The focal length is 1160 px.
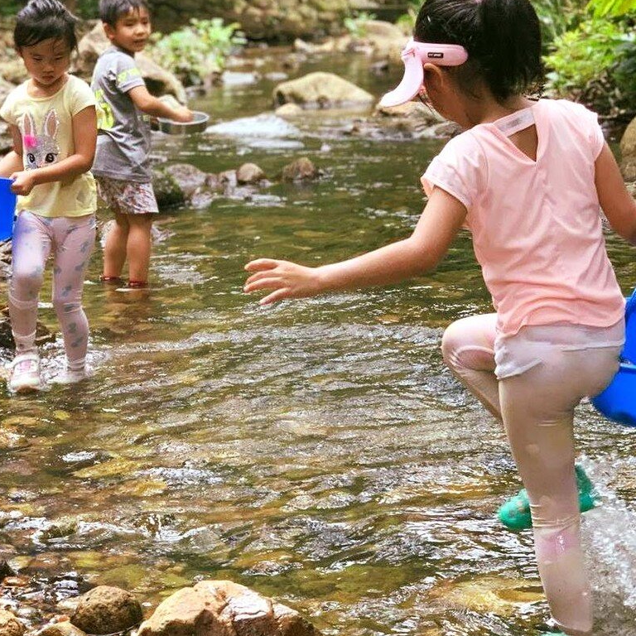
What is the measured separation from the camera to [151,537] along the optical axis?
339cm

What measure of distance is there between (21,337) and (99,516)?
156cm

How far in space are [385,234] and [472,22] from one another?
499 centimetres

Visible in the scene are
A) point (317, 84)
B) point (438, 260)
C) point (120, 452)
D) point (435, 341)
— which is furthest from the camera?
point (317, 84)

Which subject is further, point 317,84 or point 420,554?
point 317,84

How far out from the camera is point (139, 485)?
3776 mm

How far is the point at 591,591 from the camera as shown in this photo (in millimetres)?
2878

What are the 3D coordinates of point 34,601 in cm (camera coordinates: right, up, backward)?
(-72, -72, -297)

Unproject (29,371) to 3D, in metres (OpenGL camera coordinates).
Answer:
(-1.17, -0.22, -4.75)

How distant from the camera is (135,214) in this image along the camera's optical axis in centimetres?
618

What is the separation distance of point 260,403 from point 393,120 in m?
8.85

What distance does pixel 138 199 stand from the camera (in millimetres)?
6129

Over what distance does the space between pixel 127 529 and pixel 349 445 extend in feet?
3.05

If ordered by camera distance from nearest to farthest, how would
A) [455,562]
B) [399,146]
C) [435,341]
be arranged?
[455,562] → [435,341] → [399,146]

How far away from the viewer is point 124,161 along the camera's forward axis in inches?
240

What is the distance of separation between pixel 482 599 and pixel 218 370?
221cm

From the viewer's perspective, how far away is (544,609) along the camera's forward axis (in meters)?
2.90

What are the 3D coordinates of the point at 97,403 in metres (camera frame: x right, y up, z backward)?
(-0.87, -0.34, -4.60)

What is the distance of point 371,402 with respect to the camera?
14.7ft

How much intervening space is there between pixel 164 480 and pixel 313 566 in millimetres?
810

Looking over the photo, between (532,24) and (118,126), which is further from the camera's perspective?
(118,126)

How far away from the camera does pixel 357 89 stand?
15.4 meters

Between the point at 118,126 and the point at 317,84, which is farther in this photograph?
the point at 317,84
